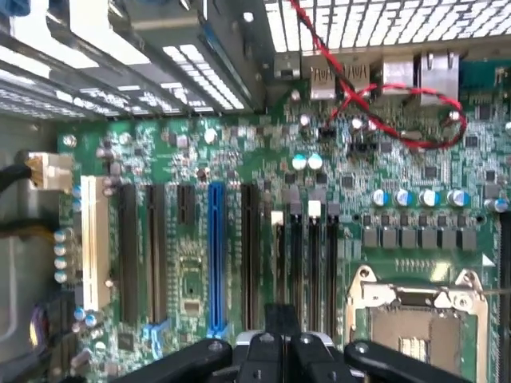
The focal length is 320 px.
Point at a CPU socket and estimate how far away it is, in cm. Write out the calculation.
Location: (419, 321)
Edge pixels: (346, 321), (488, 326)
Apparent span = √((488 − 346)² + (326 − 321)²) = 142 px
Real span ≈ 7.7 cm
Depth = focal length × real span ÷ apparent span = 320 × 7.7 ÷ 142 = 17.4 cm
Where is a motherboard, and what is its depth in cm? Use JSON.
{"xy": [201, 221], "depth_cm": 20.2}
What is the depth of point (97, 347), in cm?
21.7
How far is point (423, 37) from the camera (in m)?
0.14
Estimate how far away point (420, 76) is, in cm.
15.1
